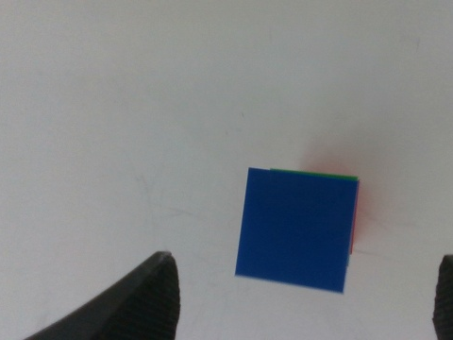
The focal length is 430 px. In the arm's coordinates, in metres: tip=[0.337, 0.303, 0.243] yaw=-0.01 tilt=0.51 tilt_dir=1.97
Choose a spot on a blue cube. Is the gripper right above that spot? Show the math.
Blue cube: at (294, 228)
Going straight down, the gripper lands at: (335, 257)
Gap right in the picture ≈ -0.019 m
Gap up in the picture ≈ 0.013 m
Picture right, in the arm's axes = (cos(yaw), sin(yaw)) = (cos(-0.01), sin(-0.01)) = (1.000, -0.010)
Picture up, in the arm's axes = (-sin(yaw), cos(yaw)) = (0.010, 1.000)
Move = gap right × picture right + gap up × picture up = -0.019 × (1.000, -0.010) + 0.013 × (0.010, 1.000) = (-0.019, 0.013) m
Goal = tip + move = (0.337, 0.303) + (-0.019, 0.013) = (0.318, 0.316) m
Distance to move = √((-0.019)² + 0.013²) = 0.023 m
Lined up (within 0.02 m)? 0.023 ≥ 0.02, so no
